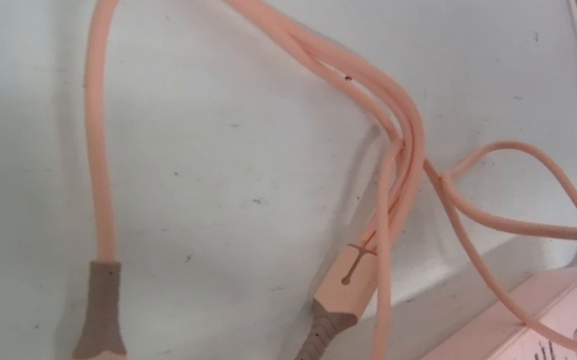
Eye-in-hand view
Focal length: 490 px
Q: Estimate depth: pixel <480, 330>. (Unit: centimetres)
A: 17.9 cm
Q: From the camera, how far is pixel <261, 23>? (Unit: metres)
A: 0.148 m
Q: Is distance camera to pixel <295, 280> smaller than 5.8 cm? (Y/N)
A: N
